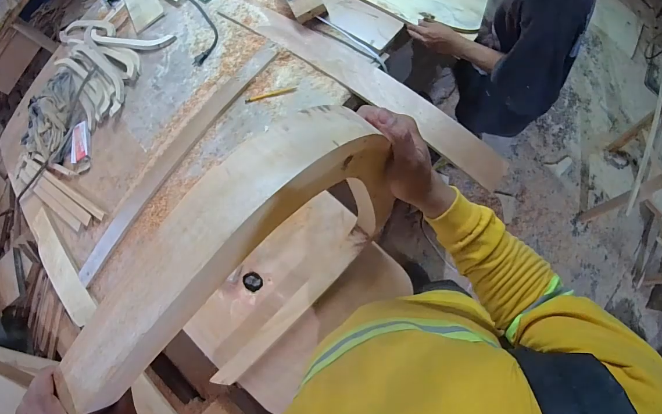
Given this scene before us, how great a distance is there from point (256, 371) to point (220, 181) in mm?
653

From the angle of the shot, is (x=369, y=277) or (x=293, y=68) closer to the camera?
(x=369, y=277)

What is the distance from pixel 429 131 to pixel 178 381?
1.312 meters

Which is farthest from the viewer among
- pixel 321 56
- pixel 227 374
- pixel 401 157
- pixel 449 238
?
pixel 321 56

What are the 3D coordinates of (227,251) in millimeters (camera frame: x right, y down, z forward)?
(-62, 26, 206)

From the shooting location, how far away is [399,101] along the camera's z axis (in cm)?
78.0

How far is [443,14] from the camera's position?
31.30 inches

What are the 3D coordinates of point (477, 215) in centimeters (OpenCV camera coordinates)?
(16.4, 0.9, 37.7)

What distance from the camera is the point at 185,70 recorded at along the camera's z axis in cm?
91.6

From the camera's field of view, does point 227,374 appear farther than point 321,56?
No

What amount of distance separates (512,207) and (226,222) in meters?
1.466

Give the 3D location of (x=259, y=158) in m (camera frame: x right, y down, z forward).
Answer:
(-0.043, -0.029, 0.210)

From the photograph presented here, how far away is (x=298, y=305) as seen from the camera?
2.268 feet

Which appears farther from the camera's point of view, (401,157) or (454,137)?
(454,137)

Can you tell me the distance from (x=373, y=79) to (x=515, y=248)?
22.17 inches

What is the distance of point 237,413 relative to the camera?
37.93 inches

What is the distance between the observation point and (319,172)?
0.234m

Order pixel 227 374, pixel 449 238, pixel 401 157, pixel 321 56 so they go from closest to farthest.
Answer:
pixel 401 157 < pixel 449 238 < pixel 227 374 < pixel 321 56

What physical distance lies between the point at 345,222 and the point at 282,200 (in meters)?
0.542

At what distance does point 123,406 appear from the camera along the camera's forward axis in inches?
8.83

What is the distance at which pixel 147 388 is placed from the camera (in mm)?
714

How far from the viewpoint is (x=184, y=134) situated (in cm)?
87.1

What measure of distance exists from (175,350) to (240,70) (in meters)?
1.163
